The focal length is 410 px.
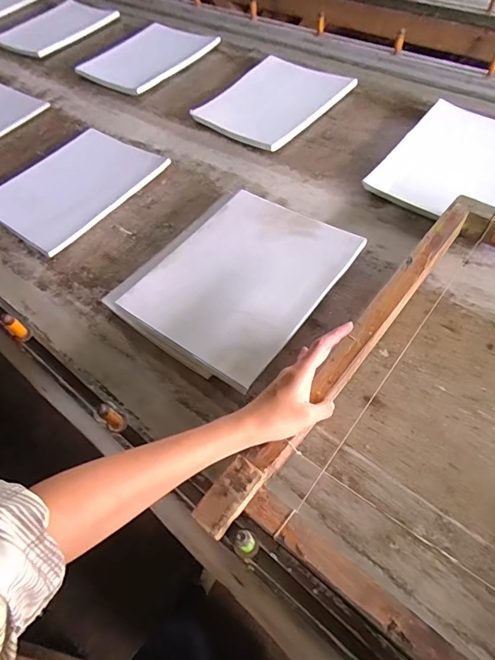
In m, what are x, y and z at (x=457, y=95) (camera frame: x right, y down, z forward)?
(0.414, -0.462, 0.810)

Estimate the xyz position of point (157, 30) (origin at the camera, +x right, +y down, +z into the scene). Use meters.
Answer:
(-0.232, -0.773, 1.063)

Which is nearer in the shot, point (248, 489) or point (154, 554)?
point (248, 489)

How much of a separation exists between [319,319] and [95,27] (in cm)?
115.6

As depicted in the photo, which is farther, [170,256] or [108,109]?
[108,109]

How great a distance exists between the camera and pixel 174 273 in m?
0.57

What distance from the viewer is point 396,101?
2.719 ft

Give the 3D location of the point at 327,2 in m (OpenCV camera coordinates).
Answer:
(0.254, -1.044, 1.311)

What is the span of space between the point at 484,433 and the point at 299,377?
0.698 feet

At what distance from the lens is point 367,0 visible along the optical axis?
4.052 feet

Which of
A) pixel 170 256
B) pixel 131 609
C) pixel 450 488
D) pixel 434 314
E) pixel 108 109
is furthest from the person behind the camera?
pixel 131 609

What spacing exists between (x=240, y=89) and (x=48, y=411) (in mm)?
1148

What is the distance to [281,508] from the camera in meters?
0.37

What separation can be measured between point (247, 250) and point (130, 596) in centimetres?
102.5

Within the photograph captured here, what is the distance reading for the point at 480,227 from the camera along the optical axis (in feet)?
1.88

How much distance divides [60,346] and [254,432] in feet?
1.06

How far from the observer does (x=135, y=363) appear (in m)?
0.53

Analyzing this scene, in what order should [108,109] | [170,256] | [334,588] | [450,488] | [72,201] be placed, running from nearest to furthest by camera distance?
[334,588]
[450,488]
[170,256]
[72,201]
[108,109]

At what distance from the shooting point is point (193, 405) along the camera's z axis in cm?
49.0

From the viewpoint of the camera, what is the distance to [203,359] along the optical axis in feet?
1.60

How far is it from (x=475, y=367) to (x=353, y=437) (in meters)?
0.17

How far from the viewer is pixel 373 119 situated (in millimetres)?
799

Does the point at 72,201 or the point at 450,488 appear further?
the point at 72,201
